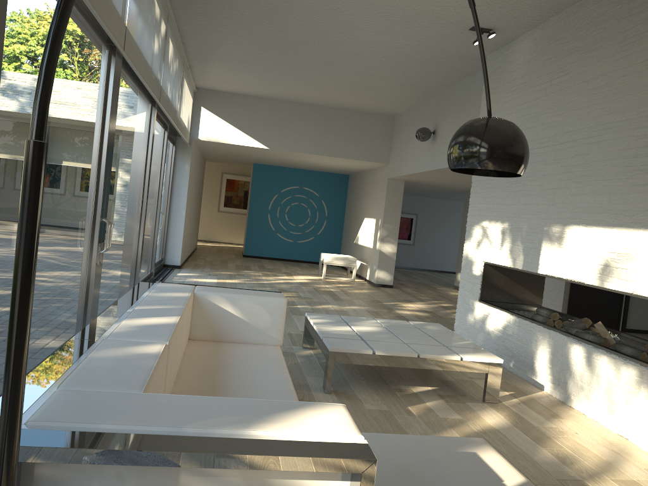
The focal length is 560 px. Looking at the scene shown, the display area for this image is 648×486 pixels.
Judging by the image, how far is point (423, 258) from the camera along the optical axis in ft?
48.9

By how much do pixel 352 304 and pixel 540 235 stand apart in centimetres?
346

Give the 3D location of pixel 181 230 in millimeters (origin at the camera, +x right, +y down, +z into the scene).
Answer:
(-2405, -97, 9457)

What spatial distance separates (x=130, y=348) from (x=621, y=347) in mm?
3403

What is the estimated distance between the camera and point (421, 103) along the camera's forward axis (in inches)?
336

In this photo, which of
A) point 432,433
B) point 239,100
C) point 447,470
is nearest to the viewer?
point 447,470

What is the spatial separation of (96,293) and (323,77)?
494cm

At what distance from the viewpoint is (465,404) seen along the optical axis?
12.4ft

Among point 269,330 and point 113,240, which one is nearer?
point 269,330

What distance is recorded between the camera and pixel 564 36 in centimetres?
456

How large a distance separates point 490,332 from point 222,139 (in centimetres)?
591

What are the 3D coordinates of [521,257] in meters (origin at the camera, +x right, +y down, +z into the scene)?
(1.71, 0.19, 4.86)

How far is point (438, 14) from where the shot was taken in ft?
16.4

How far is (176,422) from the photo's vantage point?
1.27 meters

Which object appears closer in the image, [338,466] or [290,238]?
[338,466]

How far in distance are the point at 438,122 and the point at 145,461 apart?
23.5 ft

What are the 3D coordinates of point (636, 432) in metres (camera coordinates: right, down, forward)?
(1.87, 1.18, 3.35)

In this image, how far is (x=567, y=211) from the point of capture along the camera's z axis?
4.27m

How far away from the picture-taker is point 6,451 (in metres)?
0.71

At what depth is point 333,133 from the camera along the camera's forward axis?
9791 millimetres

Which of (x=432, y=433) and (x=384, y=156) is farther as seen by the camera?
(x=384, y=156)

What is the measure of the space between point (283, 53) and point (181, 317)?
5.04 m

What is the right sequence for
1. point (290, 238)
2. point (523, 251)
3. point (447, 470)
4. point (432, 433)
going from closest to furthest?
point (447, 470) → point (432, 433) → point (523, 251) → point (290, 238)
